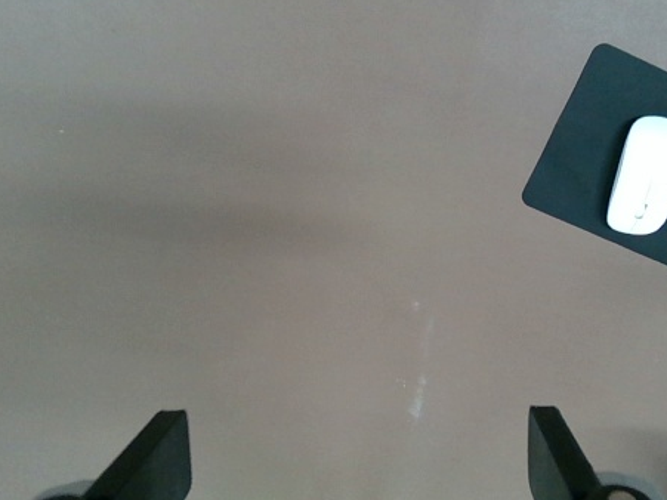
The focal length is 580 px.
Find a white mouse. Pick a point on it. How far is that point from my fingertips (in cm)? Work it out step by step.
Where the fingertips would meet: at (361, 418), depth ≈ 16.4 cm
White mouse: at (648, 181), depth ≈ 51.7 cm
Ahead = object depth - fingertip depth = 51.7 - 16.4 = 35.3 cm
Right of the fingertips ≈ 23.7 cm
Down from the fingertips ≈ -8.1 cm
Distance = sqrt(ahead^2 + right^2 + down^2) = sqrt(35.3^2 + 23.7^2 + (-8.1)^2) = 43.3 cm
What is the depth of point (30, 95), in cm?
52.8
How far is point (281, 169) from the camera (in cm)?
54.4
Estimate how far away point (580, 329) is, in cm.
58.5
